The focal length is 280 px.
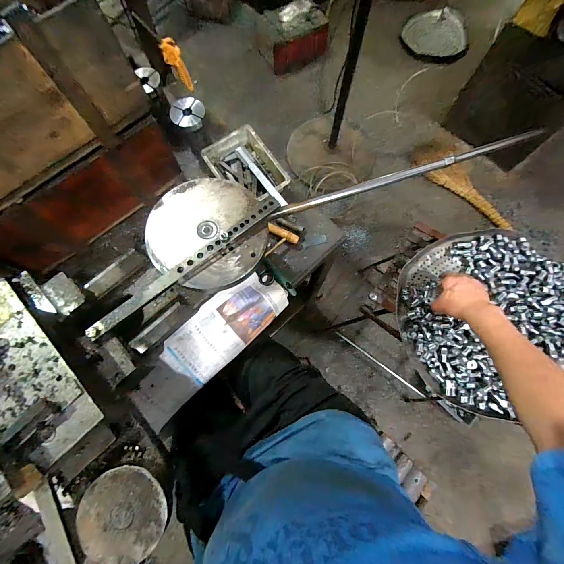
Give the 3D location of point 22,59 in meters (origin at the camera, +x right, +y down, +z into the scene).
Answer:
(-0.297, -0.256, 0.326)

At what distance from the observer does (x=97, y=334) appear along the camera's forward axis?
1.288 feet

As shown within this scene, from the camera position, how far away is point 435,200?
1.495 metres

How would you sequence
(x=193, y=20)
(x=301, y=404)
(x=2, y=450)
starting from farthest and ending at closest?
(x=193, y=20), (x=301, y=404), (x=2, y=450)

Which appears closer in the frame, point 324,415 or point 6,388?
point 6,388

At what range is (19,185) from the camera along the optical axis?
0.407 m

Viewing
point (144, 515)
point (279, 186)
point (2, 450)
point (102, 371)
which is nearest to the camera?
point (2, 450)

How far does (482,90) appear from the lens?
137.1 centimetres

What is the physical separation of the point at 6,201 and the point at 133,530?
0.467 m

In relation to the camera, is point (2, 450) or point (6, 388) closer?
point (2, 450)

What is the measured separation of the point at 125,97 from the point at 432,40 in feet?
7.129

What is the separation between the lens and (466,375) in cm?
54.8

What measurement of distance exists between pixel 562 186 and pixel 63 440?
232.1 centimetres

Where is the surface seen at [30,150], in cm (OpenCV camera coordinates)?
(-34.6, -18.1, 39.1)

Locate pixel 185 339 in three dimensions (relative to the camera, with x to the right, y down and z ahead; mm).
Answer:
(-173, 104, 509)

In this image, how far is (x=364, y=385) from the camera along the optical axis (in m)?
1.198

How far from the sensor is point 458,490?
109.0 cm

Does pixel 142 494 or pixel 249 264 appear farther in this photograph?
pixel 249 264

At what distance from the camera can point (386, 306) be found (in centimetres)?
63.8

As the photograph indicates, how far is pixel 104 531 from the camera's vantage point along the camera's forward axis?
31.9 cm

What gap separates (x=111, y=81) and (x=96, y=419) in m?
0.448

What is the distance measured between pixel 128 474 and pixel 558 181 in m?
2.271
